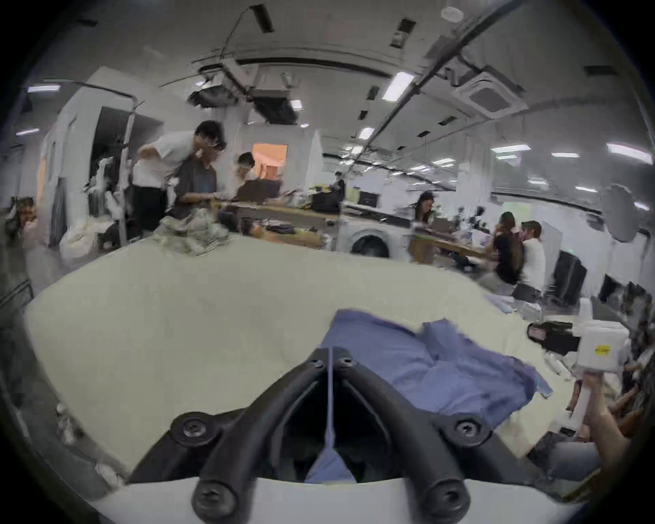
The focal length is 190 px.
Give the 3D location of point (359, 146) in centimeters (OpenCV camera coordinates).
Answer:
(129.5, -477.4, 701.4)

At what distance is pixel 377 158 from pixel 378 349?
8554mm

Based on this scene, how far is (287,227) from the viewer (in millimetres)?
2126

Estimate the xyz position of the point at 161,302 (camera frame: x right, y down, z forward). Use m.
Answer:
(-0.410, 0.097, 0.359)

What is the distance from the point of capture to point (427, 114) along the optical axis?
5.290m

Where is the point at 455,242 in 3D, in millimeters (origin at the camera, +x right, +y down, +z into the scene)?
(1156, -181, 1513)

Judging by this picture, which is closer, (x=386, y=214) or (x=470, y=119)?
(x=386, y=214)

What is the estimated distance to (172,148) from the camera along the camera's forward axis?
994 mm

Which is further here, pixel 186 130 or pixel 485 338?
pixel 186 130

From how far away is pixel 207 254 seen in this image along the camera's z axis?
0.694m

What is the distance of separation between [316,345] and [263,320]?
5.25 inches

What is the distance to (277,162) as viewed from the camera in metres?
5.569

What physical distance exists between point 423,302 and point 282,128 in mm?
6567

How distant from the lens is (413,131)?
21.554 ft

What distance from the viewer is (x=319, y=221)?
145.3cm

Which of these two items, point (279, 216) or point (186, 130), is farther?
point (186, 130)

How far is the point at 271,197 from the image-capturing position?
5.394ft

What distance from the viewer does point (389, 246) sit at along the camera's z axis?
1528 mm

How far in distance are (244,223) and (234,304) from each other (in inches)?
57.95

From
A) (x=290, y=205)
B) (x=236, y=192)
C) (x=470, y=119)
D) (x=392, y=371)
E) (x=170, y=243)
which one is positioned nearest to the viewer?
(x=392, y=371)

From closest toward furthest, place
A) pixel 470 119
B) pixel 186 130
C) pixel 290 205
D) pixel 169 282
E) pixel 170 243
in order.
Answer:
pixel 169 282 < pixel 170 243 < pixel 290 205 < pixel 186 130 < pixel 470 119

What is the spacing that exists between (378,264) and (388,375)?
758 mm

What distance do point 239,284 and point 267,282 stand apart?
0.301 feet
